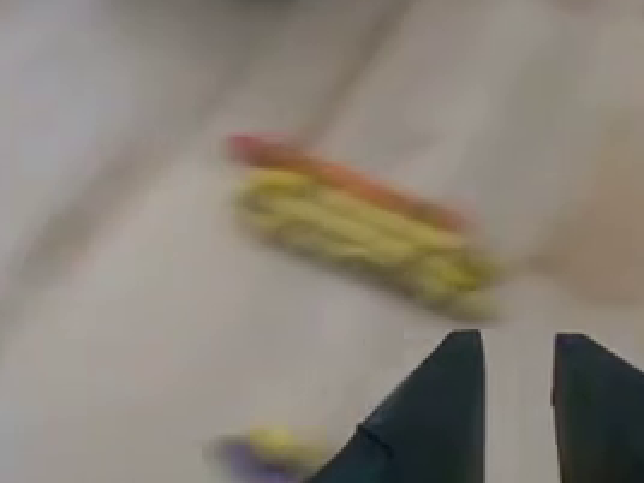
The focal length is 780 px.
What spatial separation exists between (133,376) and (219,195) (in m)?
0.070

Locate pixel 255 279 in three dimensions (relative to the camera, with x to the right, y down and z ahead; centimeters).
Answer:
(-2.1, 1.3, 27.0)

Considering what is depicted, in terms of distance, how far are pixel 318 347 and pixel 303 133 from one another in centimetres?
8.7

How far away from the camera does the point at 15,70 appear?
327 mm

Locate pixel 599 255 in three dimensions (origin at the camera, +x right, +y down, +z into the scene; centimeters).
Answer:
(9.7, 0.5, 26.0)

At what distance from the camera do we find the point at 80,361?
0.262 meters

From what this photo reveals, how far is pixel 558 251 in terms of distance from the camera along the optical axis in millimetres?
263

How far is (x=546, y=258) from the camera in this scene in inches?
10.34

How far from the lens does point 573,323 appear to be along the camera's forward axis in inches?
9.81

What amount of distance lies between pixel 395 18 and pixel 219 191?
0.352 feet

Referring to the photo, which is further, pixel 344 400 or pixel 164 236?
pixel 164 236

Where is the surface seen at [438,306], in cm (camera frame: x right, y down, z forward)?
(3.9, 2.2, 25.7)

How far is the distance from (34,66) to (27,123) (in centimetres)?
2.9

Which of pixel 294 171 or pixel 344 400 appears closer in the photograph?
pixel 344 400

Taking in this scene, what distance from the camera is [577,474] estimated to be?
0.087 meters

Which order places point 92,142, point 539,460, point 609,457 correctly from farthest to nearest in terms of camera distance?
point 92,142 → point 539,460 → point 609,457

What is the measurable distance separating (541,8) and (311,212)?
5.54 inches

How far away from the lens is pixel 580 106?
29.4cm

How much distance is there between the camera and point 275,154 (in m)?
0.291

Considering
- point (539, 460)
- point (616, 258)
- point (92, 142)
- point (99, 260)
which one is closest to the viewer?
point (539, 460)

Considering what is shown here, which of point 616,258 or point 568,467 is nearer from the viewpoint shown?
point 568,467

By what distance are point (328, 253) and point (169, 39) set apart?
4.88 inches

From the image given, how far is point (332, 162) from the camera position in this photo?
29.1 centimetres
